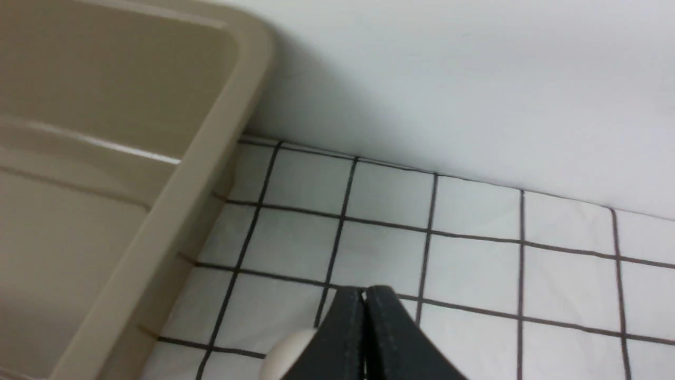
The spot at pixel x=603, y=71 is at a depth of 21.2 cm.
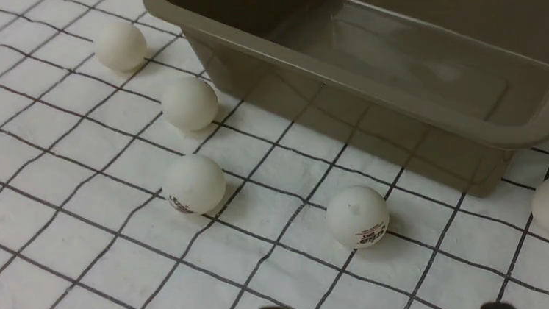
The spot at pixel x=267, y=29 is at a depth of 56.9 cm.
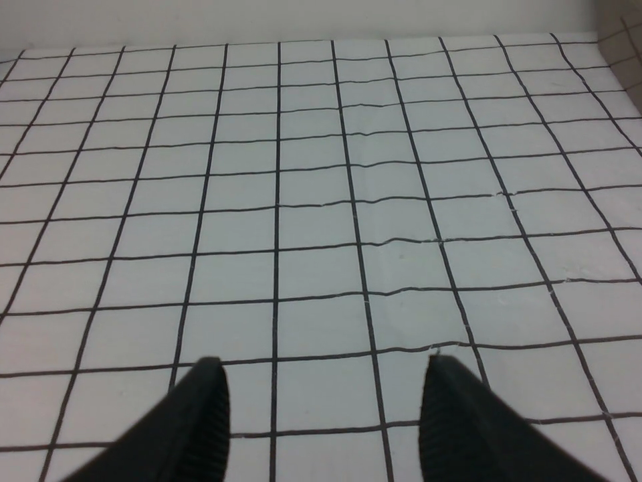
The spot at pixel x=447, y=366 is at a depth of 11.0 cm.
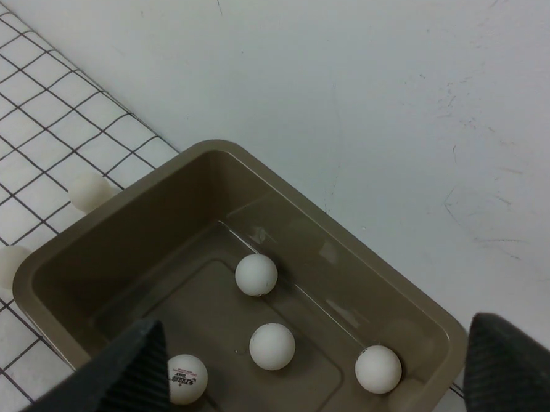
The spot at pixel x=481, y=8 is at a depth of 27.8 cm.
